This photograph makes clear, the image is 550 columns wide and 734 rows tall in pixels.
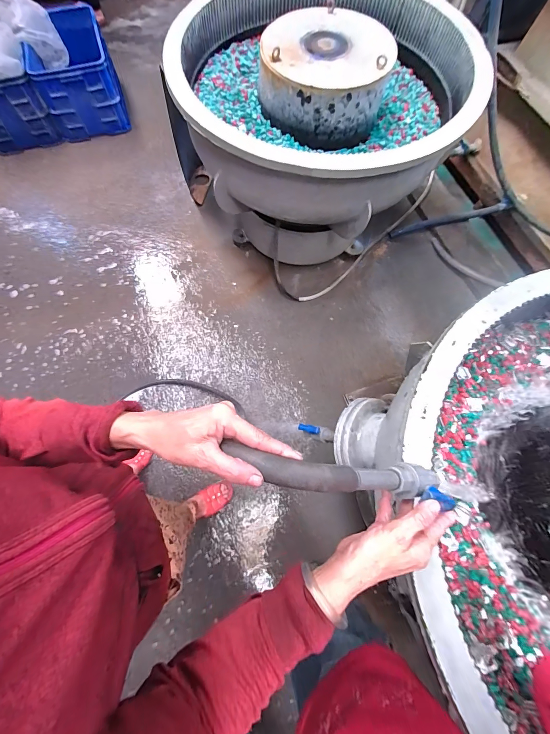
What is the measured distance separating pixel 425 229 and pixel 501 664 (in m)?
1.762

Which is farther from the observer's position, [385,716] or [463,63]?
[463,63]

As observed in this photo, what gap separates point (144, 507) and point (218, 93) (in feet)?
4.489

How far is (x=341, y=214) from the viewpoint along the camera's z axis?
1039 millimetres

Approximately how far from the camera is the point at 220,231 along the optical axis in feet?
5.318

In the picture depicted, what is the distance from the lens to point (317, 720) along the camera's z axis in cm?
48.7

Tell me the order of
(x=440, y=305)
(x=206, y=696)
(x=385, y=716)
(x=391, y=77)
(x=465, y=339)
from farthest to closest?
(x=440, y=305), (x=391, y=77), (x=465, y=339), (x=385, y=716), (x=206, y=696)

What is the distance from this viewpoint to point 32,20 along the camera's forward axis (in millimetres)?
1481

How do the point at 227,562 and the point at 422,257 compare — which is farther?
the point at 422,257

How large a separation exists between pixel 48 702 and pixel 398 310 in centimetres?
167.6

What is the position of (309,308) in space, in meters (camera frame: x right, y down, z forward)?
(0.166, -0.305, 1.541)

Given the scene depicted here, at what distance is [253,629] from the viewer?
31.5cm

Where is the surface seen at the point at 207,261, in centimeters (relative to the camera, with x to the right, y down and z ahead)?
(-36.5, -57.2, 159.5)

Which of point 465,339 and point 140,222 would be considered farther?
point 140,222

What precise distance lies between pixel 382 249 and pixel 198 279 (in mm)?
1026

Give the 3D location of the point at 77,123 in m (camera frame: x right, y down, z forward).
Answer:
(-1.179, -1.449, 1.694)

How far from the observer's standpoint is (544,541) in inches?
23.21

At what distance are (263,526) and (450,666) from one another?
0.897 meters

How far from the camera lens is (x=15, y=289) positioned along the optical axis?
150.9cm

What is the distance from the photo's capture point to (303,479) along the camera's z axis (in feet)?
0.903

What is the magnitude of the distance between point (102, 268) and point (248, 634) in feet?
5.629

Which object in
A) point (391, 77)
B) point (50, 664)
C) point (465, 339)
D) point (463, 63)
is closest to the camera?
point (50, 664)

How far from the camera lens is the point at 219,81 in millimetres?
1096
